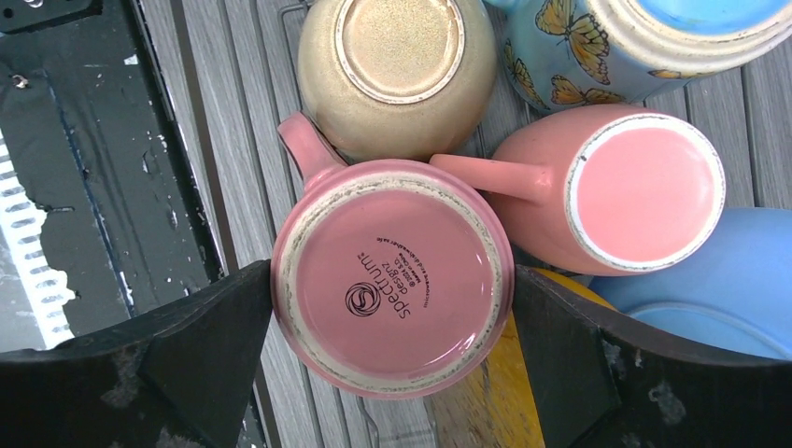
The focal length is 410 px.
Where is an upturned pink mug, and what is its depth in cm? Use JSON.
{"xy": [390, 280], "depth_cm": 13.5}
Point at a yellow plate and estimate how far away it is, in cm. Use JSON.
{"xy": [486, 400], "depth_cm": 20.4}
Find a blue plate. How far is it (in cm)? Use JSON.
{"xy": [710, 271], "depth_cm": 16.4}
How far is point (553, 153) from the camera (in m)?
0.16
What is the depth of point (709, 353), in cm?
6.8
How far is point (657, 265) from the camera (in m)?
0.15
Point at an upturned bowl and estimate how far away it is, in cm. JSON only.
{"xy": [397, 70], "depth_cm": 18.2}
